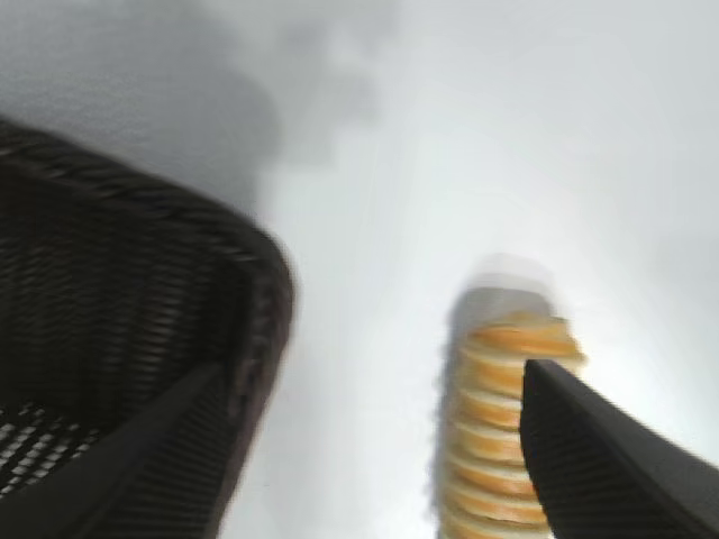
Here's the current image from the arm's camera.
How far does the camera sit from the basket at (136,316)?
326 mm from the camera.
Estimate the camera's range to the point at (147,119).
Approximately 331 mm.
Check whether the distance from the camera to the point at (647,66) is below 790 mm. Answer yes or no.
yes
